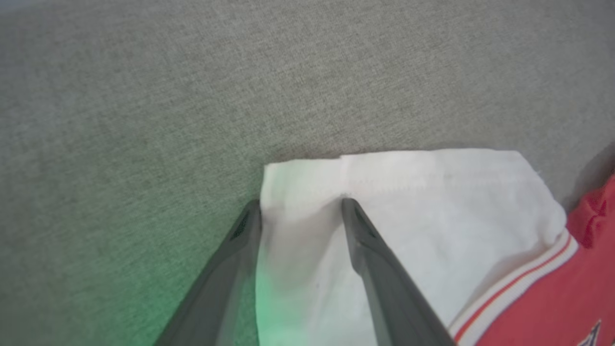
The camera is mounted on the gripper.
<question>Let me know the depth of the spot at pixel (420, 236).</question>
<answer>~123 millimeters</answer>
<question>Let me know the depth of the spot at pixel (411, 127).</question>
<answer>~133 millimeters</answer>
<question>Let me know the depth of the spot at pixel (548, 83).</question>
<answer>~169 millimeters</answer>
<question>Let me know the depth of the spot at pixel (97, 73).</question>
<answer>~102 millimeters</answer>
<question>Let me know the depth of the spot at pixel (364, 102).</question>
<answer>~129 millimeters</answer>
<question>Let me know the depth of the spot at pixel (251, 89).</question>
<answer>~116 millimeters</answer>
